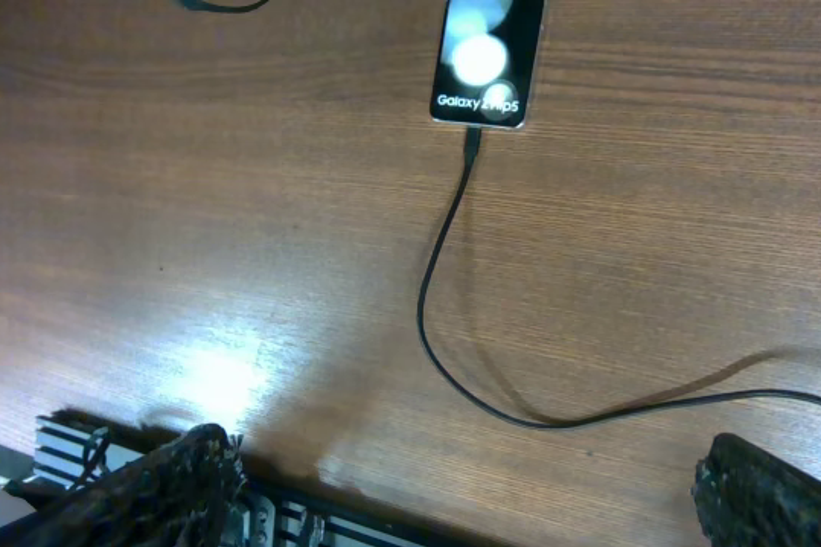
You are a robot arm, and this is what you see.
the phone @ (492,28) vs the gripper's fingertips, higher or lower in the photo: higher
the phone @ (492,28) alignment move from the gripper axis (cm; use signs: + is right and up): (1.2, 8.4)
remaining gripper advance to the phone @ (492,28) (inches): 12.0
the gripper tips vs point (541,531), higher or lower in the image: higher
